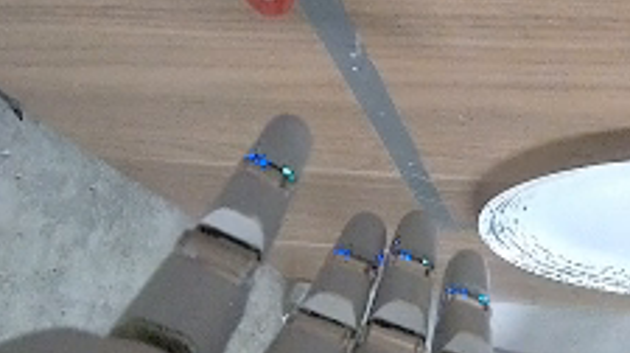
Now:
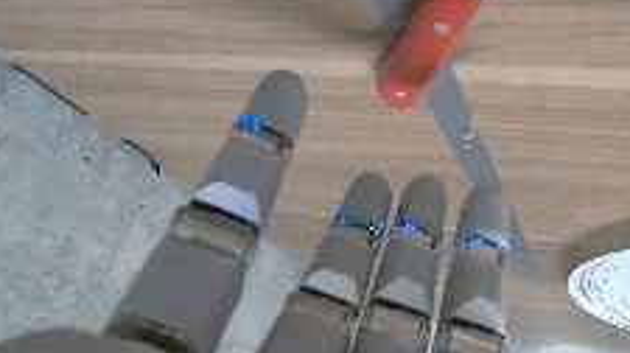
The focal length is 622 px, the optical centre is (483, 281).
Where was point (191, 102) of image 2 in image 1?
[42, 24]
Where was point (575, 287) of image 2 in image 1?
[487, 231]
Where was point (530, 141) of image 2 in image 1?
[421, 58]
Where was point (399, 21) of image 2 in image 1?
out of view
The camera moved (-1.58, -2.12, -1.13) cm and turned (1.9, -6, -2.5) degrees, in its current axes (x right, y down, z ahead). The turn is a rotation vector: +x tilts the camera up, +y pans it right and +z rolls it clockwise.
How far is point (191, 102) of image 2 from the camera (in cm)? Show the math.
Match in image 1: (42, 24)
Lens distortion: small, but non-square pixels can throw off triangulation
Depth by eye: about 31.1 cm
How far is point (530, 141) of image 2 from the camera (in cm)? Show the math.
Match in image 1: (421, 58)
Lens distortion: small, but non-square pixels can throw off triangulation
Depth by eye: about 28.2 cm
